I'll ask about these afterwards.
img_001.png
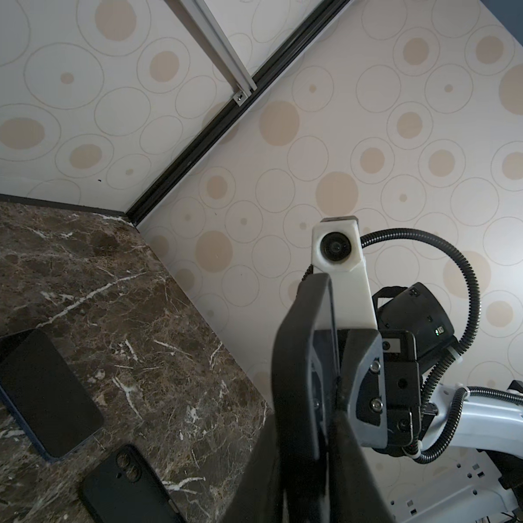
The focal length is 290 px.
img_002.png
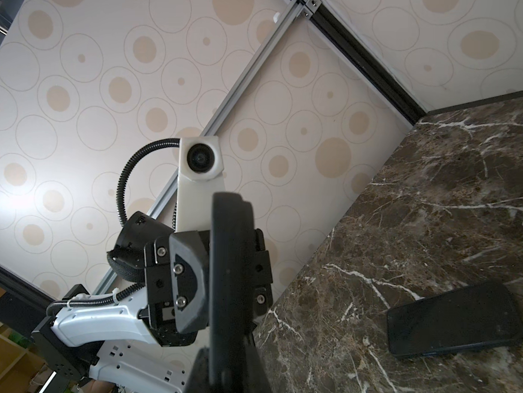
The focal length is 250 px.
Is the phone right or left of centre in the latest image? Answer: right
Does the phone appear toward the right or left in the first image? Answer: left
